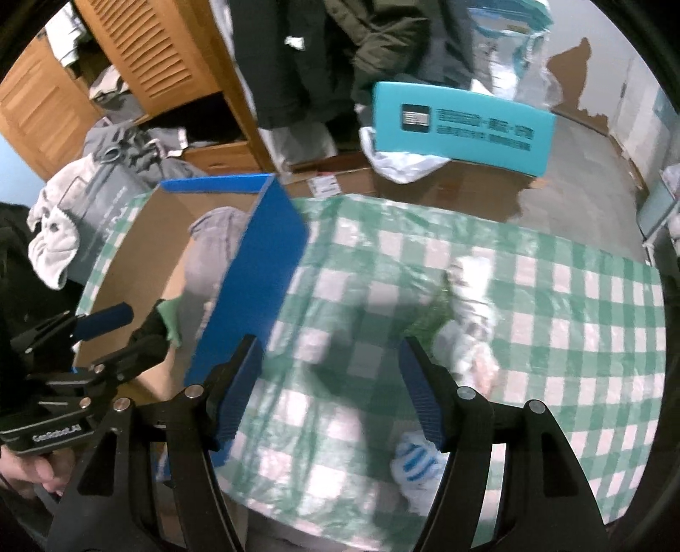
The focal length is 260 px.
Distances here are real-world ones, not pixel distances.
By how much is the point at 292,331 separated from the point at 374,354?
0.297ft

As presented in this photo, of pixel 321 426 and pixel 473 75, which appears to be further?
pixel 473 75

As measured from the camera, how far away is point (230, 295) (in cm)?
20.4

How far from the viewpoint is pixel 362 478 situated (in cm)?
20.2

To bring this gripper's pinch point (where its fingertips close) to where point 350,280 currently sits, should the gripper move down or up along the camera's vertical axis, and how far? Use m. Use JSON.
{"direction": "up", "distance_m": 0.031}

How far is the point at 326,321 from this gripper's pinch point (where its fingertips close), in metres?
0.147

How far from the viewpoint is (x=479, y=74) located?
0.989 feet

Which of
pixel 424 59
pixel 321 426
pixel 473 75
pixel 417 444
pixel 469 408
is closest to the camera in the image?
pixel 469 408

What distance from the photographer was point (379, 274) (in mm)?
292

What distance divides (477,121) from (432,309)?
34.4 centimetres

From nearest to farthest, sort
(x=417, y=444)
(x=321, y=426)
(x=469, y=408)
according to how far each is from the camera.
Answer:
(x=469, y=408) → (x=417, y=444) → (x=321, y=426)

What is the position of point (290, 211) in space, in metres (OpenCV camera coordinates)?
(-0.042, -0.068, 0.272)

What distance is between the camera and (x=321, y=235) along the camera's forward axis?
0.323m

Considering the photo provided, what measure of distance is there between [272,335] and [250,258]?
0.102 m

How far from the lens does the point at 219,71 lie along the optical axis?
20.09 inches

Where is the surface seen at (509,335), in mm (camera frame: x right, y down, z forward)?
(202, 68, 238)

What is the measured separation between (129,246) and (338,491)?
402mm

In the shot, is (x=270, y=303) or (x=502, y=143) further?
(x=502, y=143)

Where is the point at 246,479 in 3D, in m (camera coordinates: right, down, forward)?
(-0.089, 0.221, 0.209)

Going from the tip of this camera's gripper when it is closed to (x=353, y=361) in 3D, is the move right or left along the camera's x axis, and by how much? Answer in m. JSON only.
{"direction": "right", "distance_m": 0.024}

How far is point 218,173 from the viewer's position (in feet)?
2.999

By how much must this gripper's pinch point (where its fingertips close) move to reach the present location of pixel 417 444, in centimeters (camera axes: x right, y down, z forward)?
(7.3, 10.5, 4.8)

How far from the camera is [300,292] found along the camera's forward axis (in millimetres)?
297

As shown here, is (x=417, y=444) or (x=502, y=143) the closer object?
(x=417, y=444)

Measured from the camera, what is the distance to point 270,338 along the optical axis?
28.3 centimetres

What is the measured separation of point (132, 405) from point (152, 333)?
28.7 cm

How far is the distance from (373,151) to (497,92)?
0.278m
